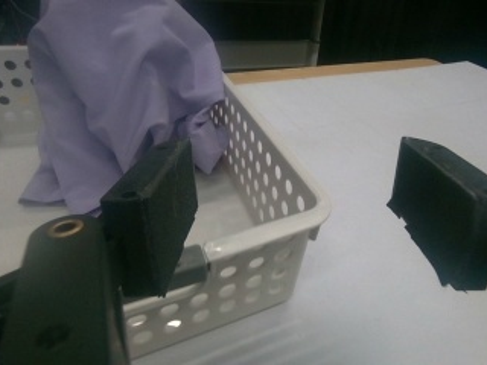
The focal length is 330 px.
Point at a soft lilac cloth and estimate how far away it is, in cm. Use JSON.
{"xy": [125, 60], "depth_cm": 23.2}
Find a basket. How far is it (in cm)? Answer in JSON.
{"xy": [264, 204], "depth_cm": 23.1}
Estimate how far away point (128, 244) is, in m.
0.074
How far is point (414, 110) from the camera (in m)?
0.471
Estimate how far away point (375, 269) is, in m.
0.237
